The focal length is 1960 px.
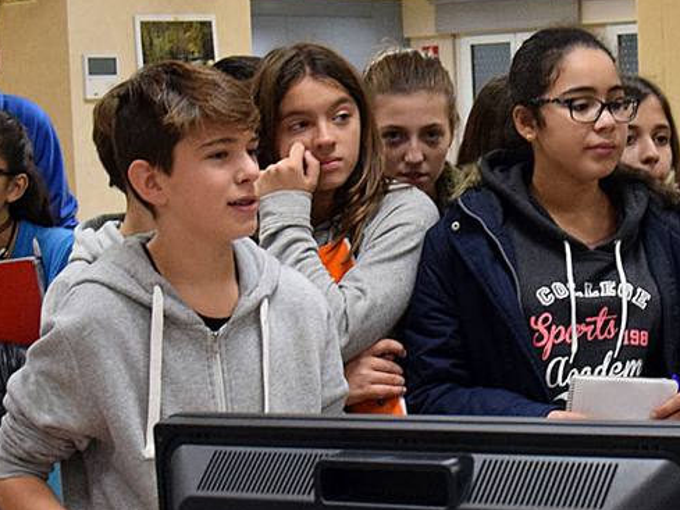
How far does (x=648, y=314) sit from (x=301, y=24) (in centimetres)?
1493

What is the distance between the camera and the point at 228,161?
241 cm

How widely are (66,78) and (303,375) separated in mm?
4125

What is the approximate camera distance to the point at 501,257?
2.84 meters

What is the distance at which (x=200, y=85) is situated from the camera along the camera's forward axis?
2.42m

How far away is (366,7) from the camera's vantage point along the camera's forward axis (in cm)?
1765

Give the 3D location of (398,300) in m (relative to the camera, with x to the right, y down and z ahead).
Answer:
(0.09, 0.07, 2.89)

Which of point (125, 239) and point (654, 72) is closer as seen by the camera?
point (125, 239)

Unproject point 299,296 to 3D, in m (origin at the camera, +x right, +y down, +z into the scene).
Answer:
(-0.05, 0.05, 2.52)

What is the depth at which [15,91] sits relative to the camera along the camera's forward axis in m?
6.64

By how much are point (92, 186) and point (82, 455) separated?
4.24m

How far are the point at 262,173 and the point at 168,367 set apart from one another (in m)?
0.44

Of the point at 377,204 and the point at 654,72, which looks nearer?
the point at 377,204

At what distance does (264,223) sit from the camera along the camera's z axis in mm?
2793

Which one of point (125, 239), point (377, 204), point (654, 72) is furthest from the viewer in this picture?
point (654, 72)

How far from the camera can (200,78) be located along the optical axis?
7.98 ft

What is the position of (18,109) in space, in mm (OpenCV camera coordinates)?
(-757, -344, 4613)

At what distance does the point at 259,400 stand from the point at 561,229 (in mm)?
629

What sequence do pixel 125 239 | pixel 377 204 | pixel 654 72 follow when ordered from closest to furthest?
pixel 125 239 < pixel 377 204 < pixel 654 72

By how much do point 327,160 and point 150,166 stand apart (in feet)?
1.92

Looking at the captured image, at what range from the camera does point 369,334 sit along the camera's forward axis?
2.87 metres

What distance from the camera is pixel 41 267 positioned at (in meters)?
3.72
